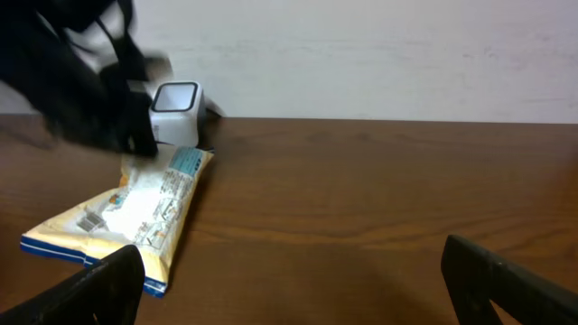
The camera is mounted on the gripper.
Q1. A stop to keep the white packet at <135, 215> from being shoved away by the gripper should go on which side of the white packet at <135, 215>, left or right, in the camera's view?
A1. left

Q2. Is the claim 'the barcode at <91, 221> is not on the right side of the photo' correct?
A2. yes

